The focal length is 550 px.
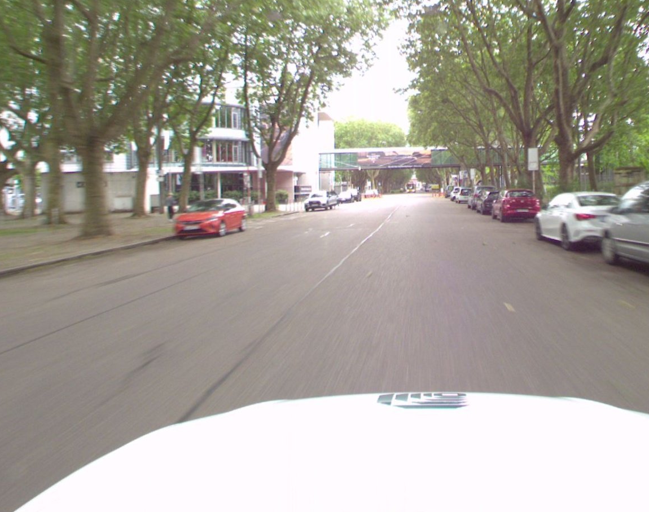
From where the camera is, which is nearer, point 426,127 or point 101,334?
point 101,334

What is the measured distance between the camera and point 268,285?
935 cm

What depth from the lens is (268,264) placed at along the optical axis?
12.1 meters

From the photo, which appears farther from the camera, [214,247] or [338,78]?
[338,78]

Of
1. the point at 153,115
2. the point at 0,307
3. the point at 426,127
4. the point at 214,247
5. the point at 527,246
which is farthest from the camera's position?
the point at 426,127

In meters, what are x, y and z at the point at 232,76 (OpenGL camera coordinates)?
(-8.35, 16.72, -52.03)

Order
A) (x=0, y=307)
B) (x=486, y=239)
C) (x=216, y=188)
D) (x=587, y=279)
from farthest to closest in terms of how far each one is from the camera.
(x=216, y=188) > (x=486, y=239) > (x=0, y=307) > (x=587, y=279)

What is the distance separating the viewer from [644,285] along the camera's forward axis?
7.94 m

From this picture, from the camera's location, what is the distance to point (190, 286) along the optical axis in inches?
386

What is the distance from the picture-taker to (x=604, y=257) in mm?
10378

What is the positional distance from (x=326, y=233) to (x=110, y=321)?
1324cm

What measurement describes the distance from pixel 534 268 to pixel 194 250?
9.75m

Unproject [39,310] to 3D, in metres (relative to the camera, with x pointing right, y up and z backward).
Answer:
(-3.85, -0.69, -8.55)

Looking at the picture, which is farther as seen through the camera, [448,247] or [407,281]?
[448,247]

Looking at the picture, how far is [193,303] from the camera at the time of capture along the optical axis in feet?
27.1

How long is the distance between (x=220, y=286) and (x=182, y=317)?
224 cm

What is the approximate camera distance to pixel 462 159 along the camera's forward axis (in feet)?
229

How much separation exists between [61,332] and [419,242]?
10322mm

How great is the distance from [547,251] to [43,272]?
1160 centimetres

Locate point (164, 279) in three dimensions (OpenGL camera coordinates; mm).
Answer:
(-2822, -368, -10817)

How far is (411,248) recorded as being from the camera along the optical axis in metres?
13.8

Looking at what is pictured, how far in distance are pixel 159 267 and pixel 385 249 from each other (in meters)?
5.17

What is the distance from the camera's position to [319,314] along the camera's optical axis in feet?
22.7
